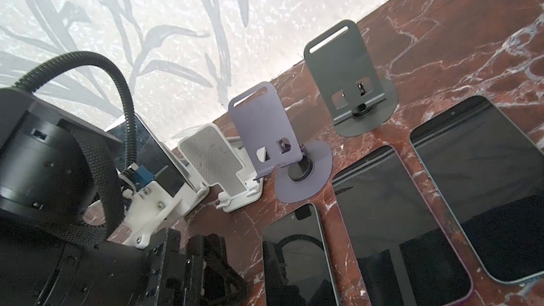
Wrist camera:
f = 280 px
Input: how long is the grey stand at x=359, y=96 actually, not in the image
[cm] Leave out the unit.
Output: 11.2
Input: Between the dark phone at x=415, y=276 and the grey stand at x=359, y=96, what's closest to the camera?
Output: dark phone
